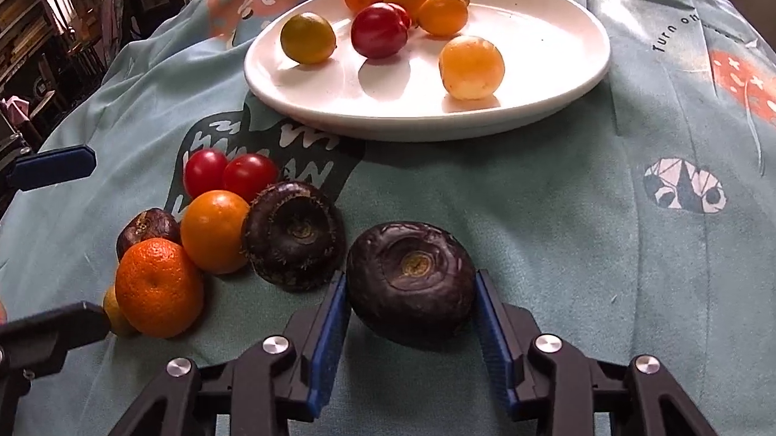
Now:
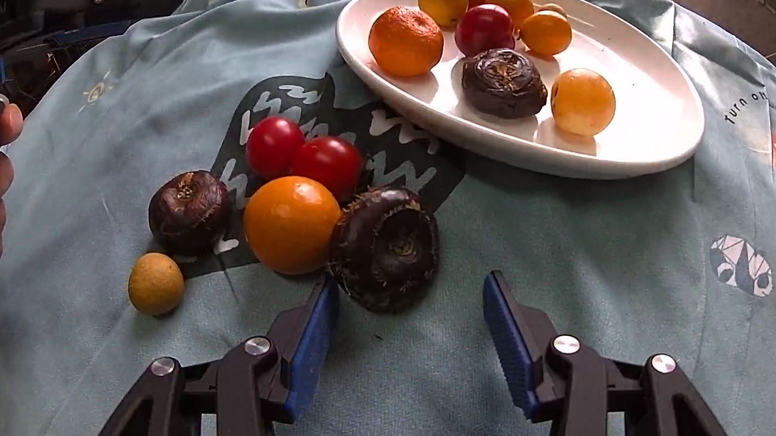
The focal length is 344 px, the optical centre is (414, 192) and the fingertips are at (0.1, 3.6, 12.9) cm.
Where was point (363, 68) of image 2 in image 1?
[259, 92]
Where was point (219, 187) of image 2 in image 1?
[167, 219]
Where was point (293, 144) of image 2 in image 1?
[220, 168]
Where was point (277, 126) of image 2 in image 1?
[205, 157]
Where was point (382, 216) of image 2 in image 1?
[275, 206]
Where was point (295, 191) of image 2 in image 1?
[213, 202]
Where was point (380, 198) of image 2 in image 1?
[274, 192]
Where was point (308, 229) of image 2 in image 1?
[226, 231]
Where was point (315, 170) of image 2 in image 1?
[236, 184]
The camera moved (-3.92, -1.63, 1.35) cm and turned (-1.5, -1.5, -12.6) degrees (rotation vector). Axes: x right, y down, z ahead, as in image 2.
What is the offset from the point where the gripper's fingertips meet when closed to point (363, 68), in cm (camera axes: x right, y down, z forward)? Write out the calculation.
Match in image 1: (259, 92)
Lens distortion: too large to triangulate
Depth ≈ 15.1 cm
Right of the camera ≈ -2.4 cm
Down from the camera ≈ -5.8 cm
Offset = (right, down, depth) - fingertips = (-2.4, -5.8, 15.1) - (0.1, 3.6, 12.9) = (-2.5, -9.4, 2.2) cm
Would closing now pinch that exact spot? no
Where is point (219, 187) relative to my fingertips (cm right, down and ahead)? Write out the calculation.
Match in image 1: (167, 219)
Lens distortion: too large to triangulate
Depth ≈ 14.1 cm
Right of the camera ≈ -9.0 cm
Down from the camera ≈ -0.2 cm
Offset = (right, down, depth) - fingertips = (-9.0, -0.2, 14.1) - (0.1, 3.6, 12.9) = (-9.1, -3.8, 1.2) cm
Would closing now pinch that exact spot? no
